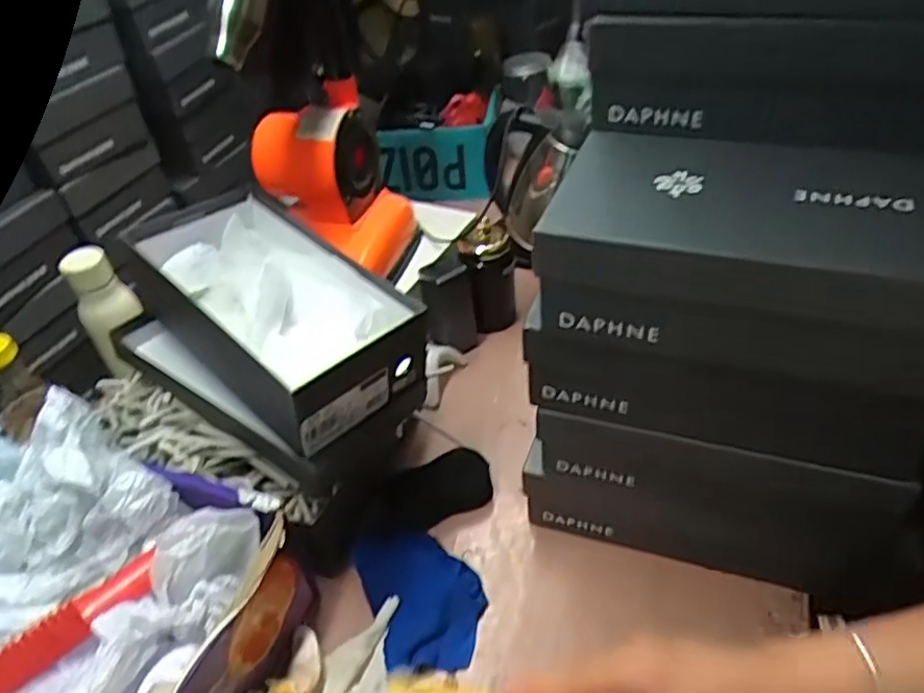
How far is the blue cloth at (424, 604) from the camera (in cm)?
67.2
